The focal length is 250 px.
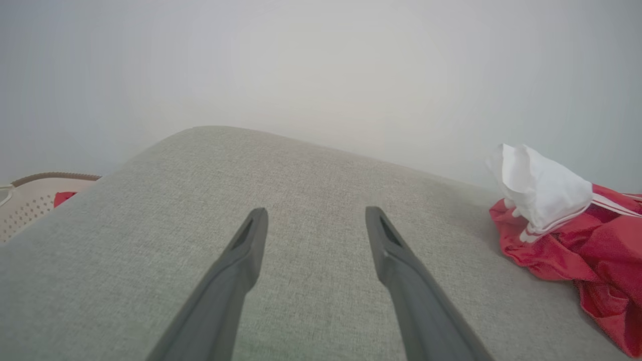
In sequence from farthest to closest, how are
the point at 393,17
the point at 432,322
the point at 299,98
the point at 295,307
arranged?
the point at 299,98 → the point at 393,17 → the point at 295,307 → the point at 432,322

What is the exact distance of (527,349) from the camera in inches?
6.85

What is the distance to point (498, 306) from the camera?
19.9cm

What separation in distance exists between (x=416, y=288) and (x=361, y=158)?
0.320 m

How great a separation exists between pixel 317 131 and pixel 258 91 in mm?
163

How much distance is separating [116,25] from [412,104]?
67.2 centimetres

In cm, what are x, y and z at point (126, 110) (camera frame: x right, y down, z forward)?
(-49.3, -16.7, 61.7)

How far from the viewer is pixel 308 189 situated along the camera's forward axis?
287 millimetres

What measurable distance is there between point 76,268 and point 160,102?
0.538m

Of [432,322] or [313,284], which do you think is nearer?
[432,322]

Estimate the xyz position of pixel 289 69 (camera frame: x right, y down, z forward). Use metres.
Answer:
(-0.064, -0.226, 0.524)

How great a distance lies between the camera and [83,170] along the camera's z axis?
690mm

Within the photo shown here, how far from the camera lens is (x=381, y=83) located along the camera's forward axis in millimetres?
511

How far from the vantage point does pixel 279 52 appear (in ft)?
1.671

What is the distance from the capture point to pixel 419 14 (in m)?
0.436

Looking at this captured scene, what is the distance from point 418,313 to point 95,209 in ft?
0.970

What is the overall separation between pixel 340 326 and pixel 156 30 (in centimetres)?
65.8

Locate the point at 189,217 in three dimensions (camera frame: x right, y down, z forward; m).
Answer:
(-0.121, 0.039, 0.230)

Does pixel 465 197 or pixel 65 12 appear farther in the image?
pixel 65 12

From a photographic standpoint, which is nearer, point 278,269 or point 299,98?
point 278,269

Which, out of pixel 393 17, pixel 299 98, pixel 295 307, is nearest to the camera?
pixel 295 307

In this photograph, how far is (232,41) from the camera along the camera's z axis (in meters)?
0.511

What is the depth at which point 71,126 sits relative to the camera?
2.026ft
